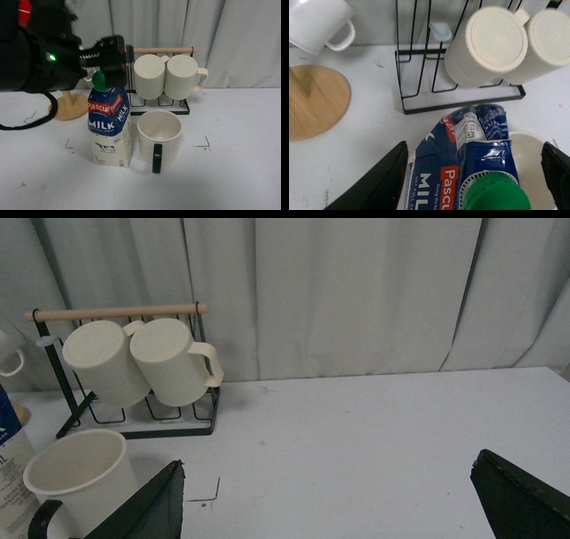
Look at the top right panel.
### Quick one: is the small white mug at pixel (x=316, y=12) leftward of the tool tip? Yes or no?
yes

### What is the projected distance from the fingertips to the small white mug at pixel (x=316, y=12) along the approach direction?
approx. 13.8 cm

